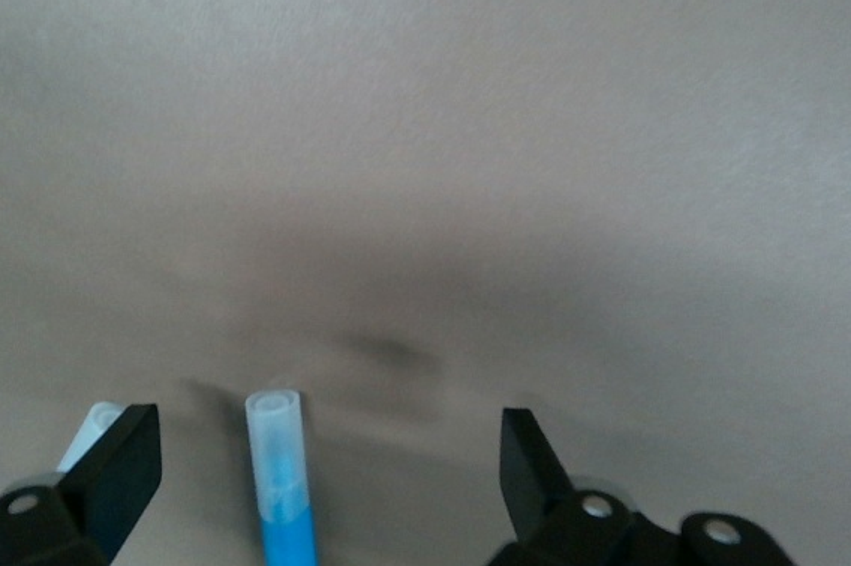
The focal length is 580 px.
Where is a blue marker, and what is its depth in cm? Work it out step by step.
Location: (273, 411)
Endpoints: (255, 483), (305, 478)
Size in pixels = √((305 - 255)² + (483 - 478)²) = 50 px
True size ≈ 1.5 cm
Depth = focal length · true size / size in pixels = 580 · 1.5 / 50 = 17.4 cm
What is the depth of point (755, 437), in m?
0.170
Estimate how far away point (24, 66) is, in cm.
15.7
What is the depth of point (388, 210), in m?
0.161
